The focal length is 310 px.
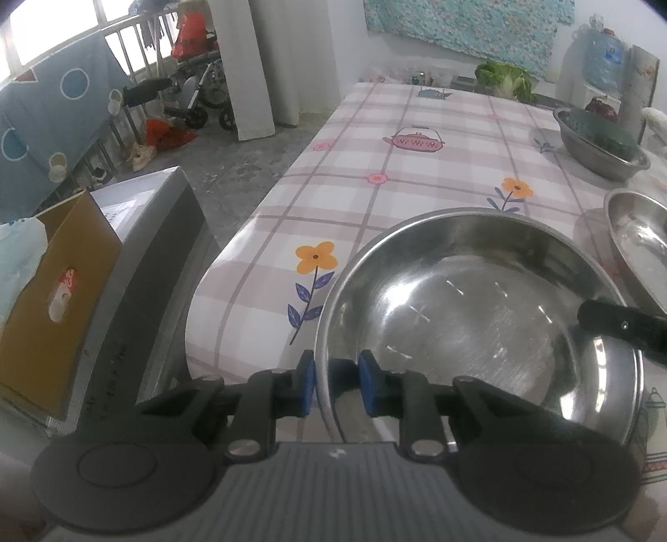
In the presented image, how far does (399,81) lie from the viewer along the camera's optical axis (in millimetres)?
1633

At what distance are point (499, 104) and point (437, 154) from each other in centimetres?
27.5

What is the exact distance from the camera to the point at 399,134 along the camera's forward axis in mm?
362

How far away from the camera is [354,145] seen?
0.35 m

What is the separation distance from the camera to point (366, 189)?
0.939ft

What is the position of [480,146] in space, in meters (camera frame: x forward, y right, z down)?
(0.330, 0.179, -0.171)

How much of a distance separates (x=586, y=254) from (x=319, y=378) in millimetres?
181

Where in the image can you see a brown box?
(54, 292)

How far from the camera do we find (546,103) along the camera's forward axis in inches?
23.69

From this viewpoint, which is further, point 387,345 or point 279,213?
point 279,213

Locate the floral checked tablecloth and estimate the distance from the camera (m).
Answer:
(417, 175), 0.295 m

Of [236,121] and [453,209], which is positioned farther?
[236,121]

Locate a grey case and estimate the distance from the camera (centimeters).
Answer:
(154, 250), 50.4 centimeters

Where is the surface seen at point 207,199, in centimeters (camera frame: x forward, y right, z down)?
(120.5, -54.6, -35.5)

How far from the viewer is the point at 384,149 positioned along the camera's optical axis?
0.34 m

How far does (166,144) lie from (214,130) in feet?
1.11

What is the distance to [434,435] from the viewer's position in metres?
0.06

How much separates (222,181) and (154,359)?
3.325ft

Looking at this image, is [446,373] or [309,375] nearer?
[309,375]

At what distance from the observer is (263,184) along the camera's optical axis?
1.21 m

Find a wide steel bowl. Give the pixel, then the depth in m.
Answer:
(480, 317), 0.177 m
